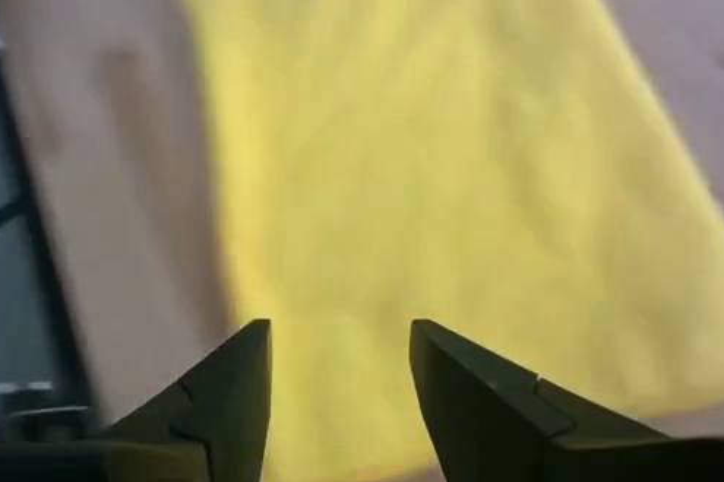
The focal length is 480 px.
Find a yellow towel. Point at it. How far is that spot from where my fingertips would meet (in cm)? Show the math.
Where the fingertips would meet: at (353, 339), depth ≈ 10.9 cm
Yellow towel: at (461, 184), depth ≈ 21.2 cm
Ahead = object depth − fingertip depth = 21.2 − 10.9 = 10.3 cm
Right of the fingertips ≈ 5.8 cm
Down from the fingertips ≈ -5.1 cm
Straight-line distance = √(ahead² + right² + down²) = √(10.3² + 5.8² + (-5.1)²) = 12.9 cm
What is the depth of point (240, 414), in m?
0.07
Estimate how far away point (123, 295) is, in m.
0.26
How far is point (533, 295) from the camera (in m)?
0.19
